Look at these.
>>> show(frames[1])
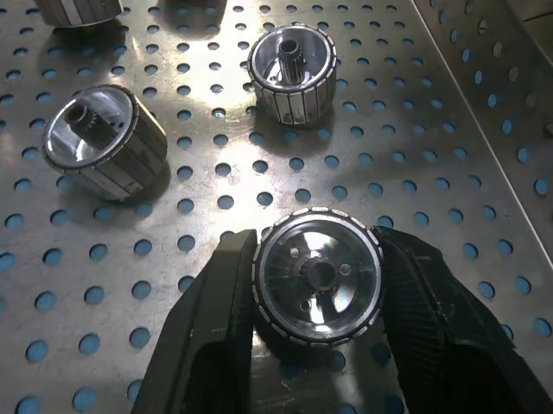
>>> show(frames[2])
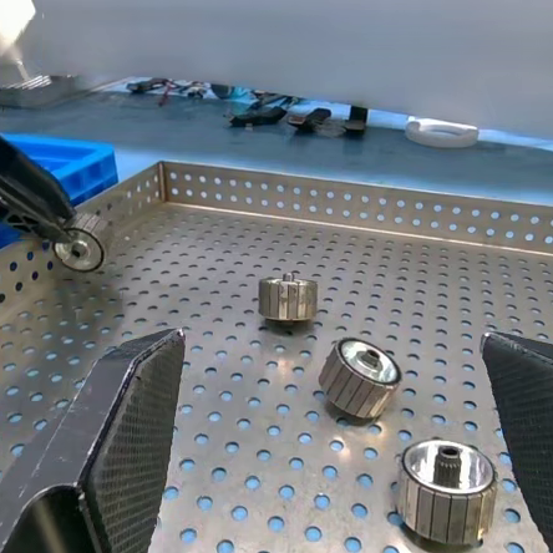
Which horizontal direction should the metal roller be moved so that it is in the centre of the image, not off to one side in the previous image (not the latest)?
Right
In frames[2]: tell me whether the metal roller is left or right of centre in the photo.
Right
